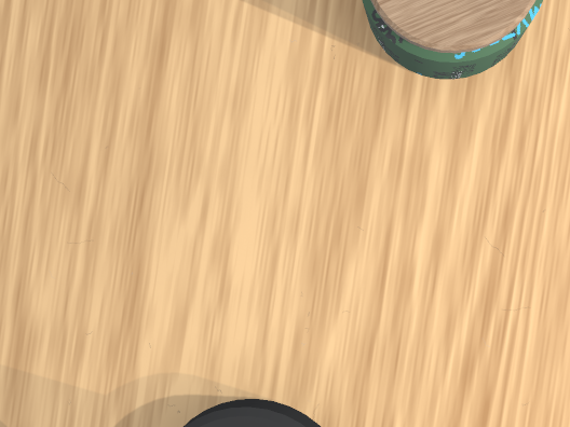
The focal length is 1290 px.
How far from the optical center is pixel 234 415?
0.674 meters

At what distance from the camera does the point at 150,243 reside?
71.3 cm

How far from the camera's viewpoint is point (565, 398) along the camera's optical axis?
0.691m

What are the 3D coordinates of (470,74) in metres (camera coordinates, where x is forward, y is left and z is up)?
(0.678, -0.097, 0.073)

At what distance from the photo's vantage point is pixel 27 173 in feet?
2.360

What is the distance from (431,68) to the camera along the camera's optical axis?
25.16 inches

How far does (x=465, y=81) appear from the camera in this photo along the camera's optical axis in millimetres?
694

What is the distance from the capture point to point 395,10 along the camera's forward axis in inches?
22.85

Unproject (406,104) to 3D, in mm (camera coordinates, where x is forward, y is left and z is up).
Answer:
(697, -66, 59)

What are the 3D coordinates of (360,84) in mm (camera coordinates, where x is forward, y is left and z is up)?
(699, -41, 70)

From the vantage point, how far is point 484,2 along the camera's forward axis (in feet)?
1.891

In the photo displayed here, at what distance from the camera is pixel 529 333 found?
2.271 ft
